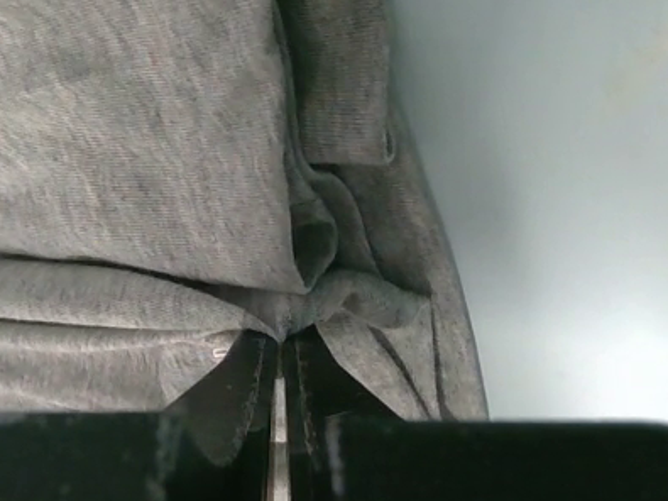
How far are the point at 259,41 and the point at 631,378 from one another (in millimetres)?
128

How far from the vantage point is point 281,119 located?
0.115 metres

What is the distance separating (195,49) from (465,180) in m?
0.063

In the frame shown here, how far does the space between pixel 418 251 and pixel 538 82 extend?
45 millimetres

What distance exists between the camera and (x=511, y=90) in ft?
0.398

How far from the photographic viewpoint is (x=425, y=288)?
0.486 ft

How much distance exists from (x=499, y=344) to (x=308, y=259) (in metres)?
0.066

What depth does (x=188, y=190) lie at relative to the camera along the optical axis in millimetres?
126

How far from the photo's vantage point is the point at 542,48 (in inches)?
4.48

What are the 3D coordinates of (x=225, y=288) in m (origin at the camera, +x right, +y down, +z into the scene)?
(-0.025, 0.008, 0.137)

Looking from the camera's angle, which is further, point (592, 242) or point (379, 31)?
point (592, 242)

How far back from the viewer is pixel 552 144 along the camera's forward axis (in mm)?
127

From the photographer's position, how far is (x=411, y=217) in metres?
0.141

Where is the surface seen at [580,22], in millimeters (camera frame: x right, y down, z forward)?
(41, -38, 109)

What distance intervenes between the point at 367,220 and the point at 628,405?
0.094m

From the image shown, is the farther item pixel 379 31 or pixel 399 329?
pixel 399 329

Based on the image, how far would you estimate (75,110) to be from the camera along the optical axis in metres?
0.124

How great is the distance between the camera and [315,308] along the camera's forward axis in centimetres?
13.6

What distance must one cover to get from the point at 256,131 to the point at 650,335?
107 millimetres

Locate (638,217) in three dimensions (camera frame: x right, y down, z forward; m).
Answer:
(0.061, -0.007, 0.134)
